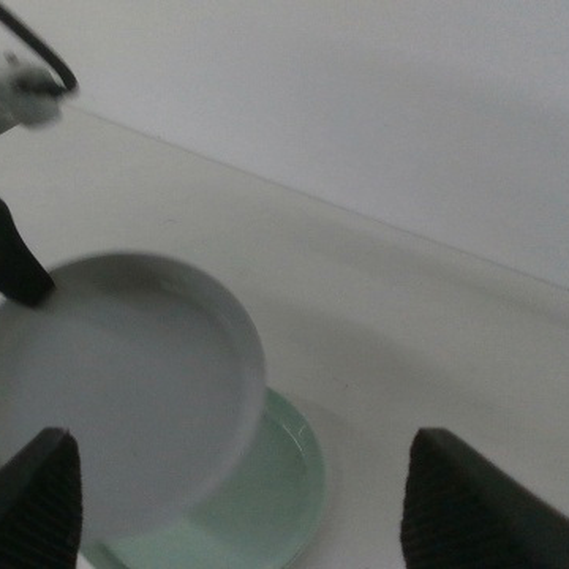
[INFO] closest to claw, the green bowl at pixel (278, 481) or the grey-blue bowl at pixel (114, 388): the grey-blue bowl
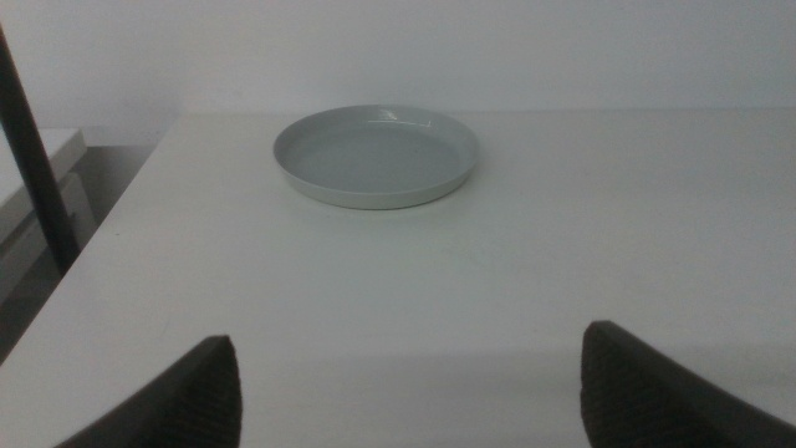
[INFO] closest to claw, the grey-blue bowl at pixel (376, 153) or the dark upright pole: the dark upright pole
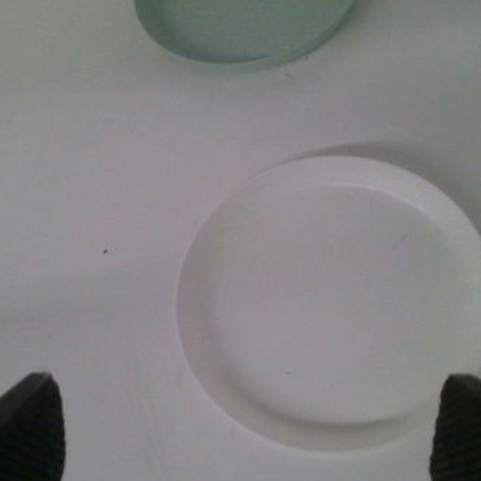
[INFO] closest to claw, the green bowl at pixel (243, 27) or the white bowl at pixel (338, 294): the white bowl
